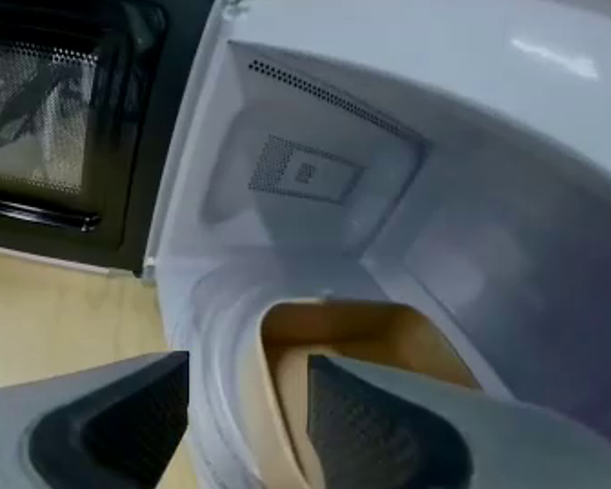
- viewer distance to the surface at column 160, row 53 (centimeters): 13.4
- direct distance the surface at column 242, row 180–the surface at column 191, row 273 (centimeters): 9.5
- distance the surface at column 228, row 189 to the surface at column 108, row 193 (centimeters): 10.0
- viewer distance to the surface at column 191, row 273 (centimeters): 23.4
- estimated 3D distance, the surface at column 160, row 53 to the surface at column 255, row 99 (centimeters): 7.1
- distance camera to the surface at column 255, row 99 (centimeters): 17.6
